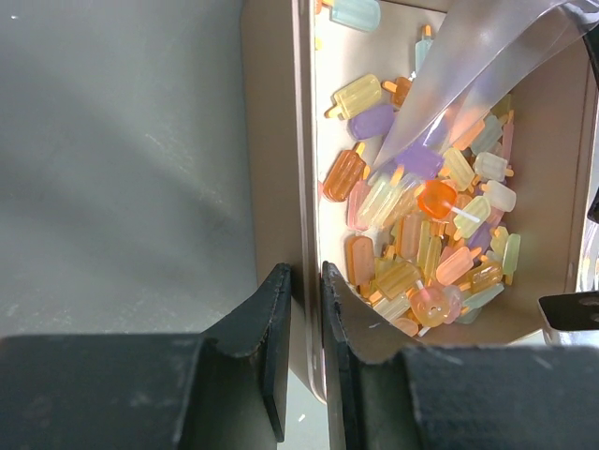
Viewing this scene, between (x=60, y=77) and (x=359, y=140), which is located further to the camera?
(x=359, y=140)

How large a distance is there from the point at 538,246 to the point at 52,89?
26.0 cm

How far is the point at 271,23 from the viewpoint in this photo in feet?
0.424

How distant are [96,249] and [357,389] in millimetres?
134

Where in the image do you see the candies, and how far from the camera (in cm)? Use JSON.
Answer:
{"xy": [421, 234], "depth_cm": 20.8}

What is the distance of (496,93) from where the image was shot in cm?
18.7

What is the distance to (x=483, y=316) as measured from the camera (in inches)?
9.29

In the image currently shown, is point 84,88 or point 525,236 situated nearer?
point 84,88

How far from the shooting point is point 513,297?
0.235m

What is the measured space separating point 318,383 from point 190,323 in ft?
0.227

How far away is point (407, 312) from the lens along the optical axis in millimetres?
209

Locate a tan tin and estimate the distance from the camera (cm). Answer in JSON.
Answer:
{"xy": [271, 141], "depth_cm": 14.4}

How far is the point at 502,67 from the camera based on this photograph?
0.592ft

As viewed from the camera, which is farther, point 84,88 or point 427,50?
point 427,50

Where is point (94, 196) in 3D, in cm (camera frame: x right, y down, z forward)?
(-8.3, -1.2, 14.3)

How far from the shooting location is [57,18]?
0.129 meters

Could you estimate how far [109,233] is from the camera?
148 mm

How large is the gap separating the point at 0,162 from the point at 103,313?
0.068 m

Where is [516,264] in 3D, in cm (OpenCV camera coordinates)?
(13.8, 2.6, 23.6)
